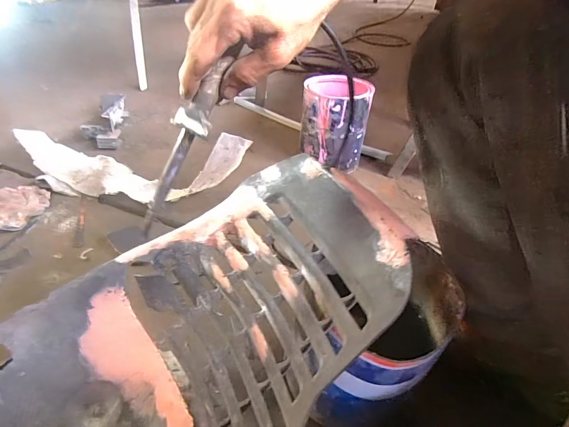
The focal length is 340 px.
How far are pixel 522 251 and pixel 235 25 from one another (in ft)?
1.07

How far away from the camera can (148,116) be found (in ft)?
3.66

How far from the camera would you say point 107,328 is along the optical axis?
0.39 meters

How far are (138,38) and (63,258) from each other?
0.93m

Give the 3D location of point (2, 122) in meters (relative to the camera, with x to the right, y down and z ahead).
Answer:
(-0.842, -0.273, 0.956)

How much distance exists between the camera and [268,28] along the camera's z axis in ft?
0.81

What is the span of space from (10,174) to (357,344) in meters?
0.92

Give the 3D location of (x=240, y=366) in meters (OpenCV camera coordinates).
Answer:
(-0.046, 0.156, 0.347)

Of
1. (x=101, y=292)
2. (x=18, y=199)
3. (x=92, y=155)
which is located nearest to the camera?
(x=101, y=292)

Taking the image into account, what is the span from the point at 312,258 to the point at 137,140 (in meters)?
0.84

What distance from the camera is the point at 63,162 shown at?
0.81m

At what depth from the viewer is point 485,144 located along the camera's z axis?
0.30 meters

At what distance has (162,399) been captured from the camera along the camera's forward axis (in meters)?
0.37

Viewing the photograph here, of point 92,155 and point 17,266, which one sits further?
point 92,155

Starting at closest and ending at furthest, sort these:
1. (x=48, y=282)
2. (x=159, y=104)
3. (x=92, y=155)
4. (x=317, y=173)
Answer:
(x=317, y=173)
(x=48, y=282)
(x=92, y=155)
(x=159, y=104)

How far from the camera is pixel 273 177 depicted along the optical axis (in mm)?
379

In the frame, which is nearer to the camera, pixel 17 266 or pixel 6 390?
pixel 6 390

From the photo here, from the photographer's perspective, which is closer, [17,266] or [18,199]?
[17,266]

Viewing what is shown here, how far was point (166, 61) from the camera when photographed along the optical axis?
155.8cm

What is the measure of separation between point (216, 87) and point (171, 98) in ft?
3.42

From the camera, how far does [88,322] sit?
15.08 inches

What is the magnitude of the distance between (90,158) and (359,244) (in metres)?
0.83

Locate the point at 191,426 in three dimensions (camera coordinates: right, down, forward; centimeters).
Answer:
(-9.5, 21.7, 34.3)
